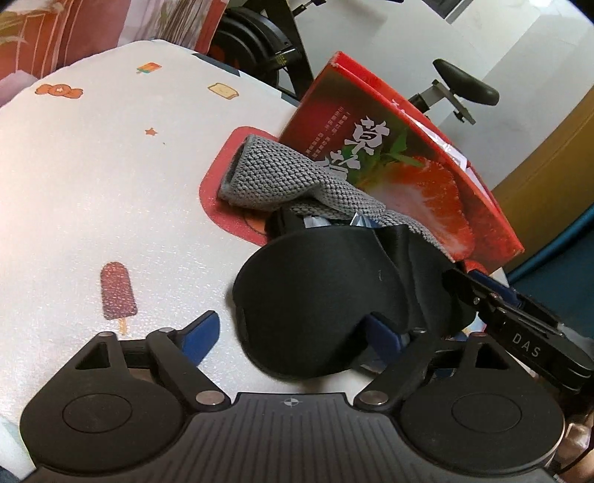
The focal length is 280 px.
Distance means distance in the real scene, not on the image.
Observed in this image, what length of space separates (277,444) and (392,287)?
0.417ft

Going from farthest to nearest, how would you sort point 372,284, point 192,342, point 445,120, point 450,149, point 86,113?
point 445,120
point 450,149
point 86,113
point 372,284
point 192,342

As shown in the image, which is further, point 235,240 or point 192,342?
point 235,240

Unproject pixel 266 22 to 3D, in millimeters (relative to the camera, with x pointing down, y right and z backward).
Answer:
(-665, -77, -607)

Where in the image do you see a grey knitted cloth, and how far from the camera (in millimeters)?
(290,178), 195 millimeters

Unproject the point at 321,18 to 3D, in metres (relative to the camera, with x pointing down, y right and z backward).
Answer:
(-0.881, 0.111, -0.782)

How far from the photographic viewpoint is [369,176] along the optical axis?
0.241m

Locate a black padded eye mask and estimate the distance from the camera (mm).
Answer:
(316, 294), 146 mm

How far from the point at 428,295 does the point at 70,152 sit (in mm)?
297

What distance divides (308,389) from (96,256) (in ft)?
0.518

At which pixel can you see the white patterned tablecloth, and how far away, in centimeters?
[93, 186], 15.9 centimeters

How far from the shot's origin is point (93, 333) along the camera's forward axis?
0.380 ft

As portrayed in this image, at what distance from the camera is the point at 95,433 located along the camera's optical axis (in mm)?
37

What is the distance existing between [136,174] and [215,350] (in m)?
0.146

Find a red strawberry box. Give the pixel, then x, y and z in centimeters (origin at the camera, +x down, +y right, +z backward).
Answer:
(408, 178), at (-6.5, 10.6, -23.3)

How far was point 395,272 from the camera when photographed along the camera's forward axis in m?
0.161

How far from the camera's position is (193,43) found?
1.591 ft

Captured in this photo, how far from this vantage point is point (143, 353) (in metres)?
0.081

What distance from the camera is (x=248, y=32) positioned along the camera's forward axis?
0.625 m

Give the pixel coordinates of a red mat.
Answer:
[219,197]

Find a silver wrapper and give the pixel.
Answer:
[356,221]

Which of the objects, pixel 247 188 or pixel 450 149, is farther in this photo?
pixel 450 149

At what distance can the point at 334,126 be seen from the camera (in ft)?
0.706
